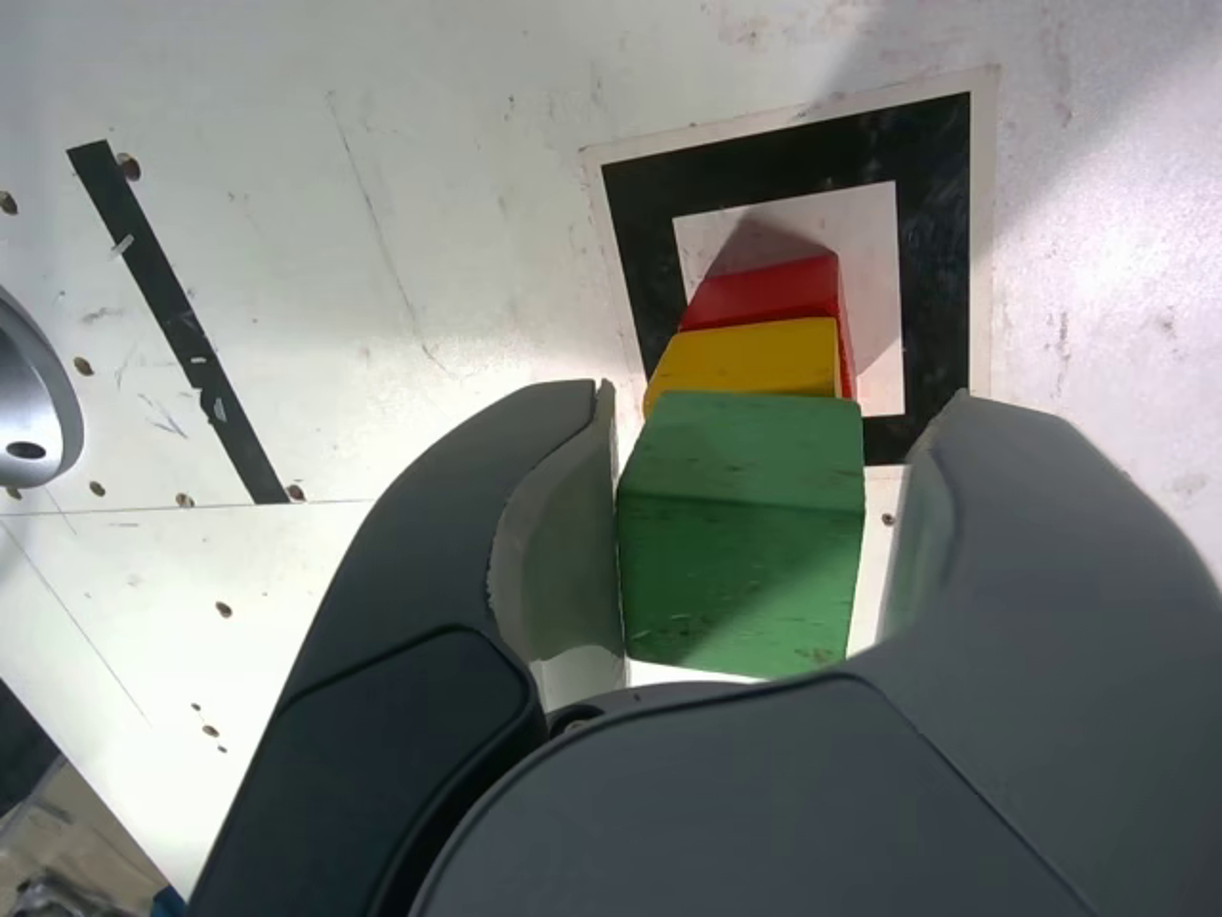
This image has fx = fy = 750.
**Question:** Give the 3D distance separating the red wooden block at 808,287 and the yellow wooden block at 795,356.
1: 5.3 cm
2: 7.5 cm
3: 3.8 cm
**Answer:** 3

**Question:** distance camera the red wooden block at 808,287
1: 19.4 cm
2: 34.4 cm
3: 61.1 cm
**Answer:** 1

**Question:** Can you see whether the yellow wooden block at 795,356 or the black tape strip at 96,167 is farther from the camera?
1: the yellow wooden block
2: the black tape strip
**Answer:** 2

